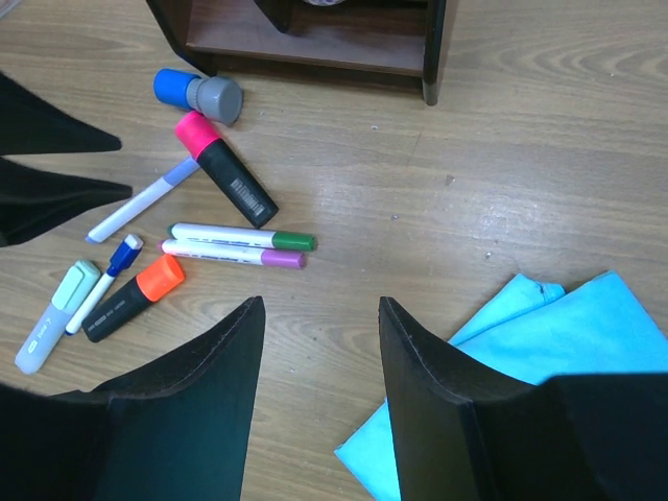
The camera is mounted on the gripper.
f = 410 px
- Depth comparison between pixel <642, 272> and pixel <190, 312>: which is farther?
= pixel <190, 312>
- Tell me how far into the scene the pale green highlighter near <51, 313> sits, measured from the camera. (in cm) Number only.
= 35.2
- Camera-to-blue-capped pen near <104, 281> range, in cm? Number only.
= 34.7
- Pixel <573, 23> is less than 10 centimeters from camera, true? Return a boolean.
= false
